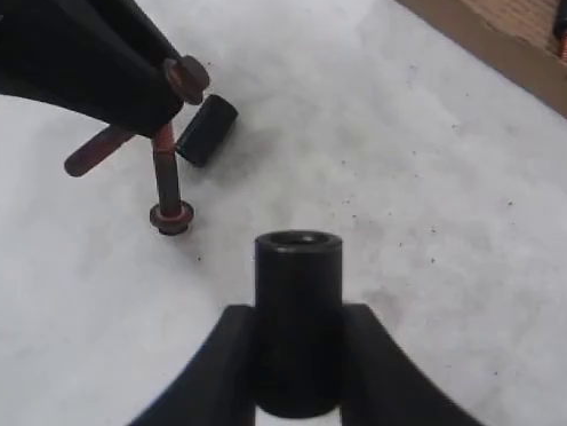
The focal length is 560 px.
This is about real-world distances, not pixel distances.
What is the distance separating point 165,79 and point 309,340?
134 mm

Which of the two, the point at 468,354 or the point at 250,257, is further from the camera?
the point at 250,257

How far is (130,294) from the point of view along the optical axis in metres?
0.27

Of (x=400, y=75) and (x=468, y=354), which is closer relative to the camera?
(x=468, y=354)

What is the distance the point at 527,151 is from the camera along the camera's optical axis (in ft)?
0.83

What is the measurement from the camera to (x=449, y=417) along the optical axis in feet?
0.25

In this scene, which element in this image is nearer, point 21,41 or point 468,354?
point 21,41

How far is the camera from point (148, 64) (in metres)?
0.20

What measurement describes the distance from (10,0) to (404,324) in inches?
7.33

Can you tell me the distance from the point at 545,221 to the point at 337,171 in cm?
9.5

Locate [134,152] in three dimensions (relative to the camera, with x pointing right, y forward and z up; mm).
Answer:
(-80, 301, 32)

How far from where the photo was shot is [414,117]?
0.892 feet

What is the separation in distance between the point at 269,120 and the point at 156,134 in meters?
0.08

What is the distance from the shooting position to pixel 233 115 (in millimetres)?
286

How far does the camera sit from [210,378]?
3.44 inches

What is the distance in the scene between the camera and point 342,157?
0.895 ft

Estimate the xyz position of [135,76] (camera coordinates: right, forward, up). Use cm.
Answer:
(-5.2, 19.8, 4.8)
